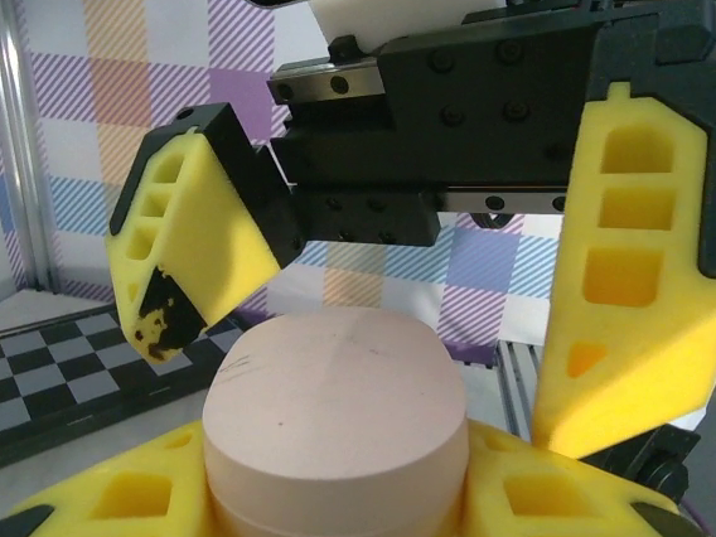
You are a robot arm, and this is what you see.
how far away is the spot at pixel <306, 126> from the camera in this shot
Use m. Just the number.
0.163
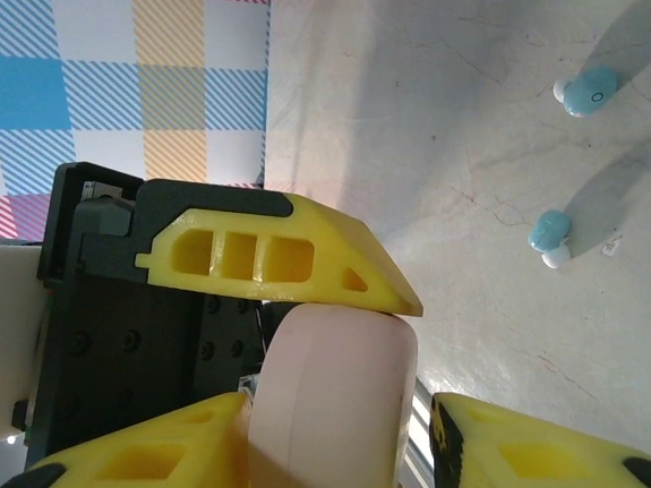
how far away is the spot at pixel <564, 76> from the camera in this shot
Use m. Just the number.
0.203
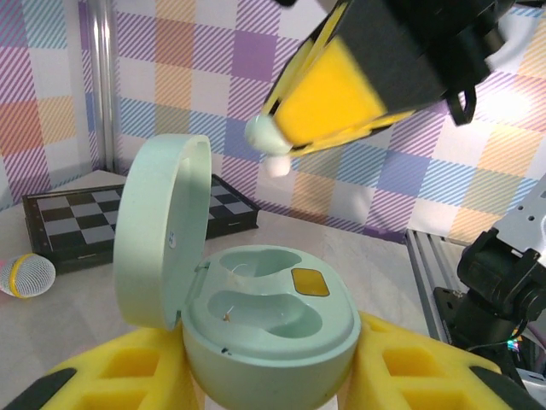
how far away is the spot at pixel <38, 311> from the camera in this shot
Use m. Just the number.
0.389
